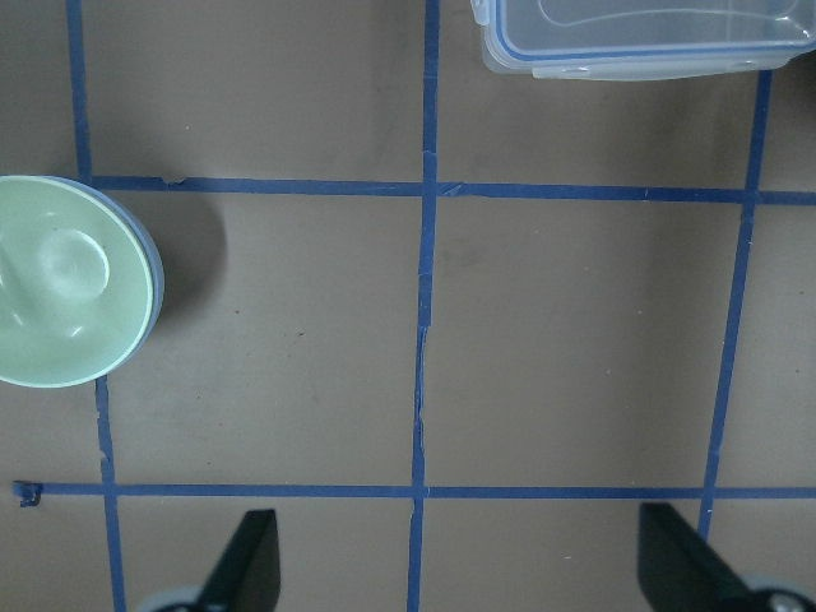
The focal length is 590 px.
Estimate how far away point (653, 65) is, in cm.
35.0
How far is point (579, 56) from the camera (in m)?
0.345
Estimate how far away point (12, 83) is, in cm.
41.0
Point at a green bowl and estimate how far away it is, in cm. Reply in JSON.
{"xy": [65, 288], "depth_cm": 42.8}
